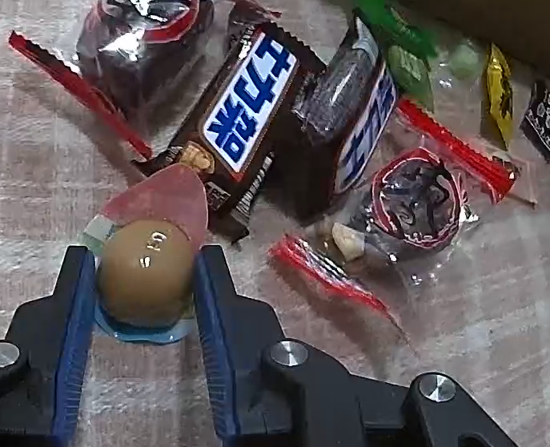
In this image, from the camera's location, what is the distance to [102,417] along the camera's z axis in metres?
0.12

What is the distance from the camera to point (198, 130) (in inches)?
5.26

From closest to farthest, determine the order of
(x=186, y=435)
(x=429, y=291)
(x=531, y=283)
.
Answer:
(x=186, y=435)
(x=429, y=291)
(x=531, y=283)

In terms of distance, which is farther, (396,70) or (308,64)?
(396,70)

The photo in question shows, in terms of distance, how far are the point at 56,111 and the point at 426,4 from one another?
18.0 cm

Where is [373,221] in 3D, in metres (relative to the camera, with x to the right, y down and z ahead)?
(0.030, 0.000, 0.148)

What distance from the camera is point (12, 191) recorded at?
0.12 meters

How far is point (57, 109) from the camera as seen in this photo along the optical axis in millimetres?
137

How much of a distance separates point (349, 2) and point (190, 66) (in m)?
0.10

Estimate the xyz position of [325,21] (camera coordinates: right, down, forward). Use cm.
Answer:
(2.4, -8.3, 19.5)

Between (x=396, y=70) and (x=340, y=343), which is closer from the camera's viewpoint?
(x=340, y=343)

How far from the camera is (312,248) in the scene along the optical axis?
157 millimetres

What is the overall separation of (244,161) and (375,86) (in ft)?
0.20

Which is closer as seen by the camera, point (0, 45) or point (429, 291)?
point (0, 45)

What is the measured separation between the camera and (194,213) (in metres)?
0.13

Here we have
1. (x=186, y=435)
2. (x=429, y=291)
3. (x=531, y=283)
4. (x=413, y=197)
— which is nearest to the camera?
(x=186, y=435)

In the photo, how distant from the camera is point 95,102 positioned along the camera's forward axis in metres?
0.12

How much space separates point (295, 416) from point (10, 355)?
0.05m

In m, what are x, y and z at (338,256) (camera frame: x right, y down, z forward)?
(0.020, 0.011, 0.152)

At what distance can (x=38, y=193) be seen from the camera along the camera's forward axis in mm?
128

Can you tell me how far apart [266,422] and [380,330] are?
0.10 meters

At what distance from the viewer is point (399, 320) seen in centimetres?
16.6

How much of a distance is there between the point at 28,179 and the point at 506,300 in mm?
187
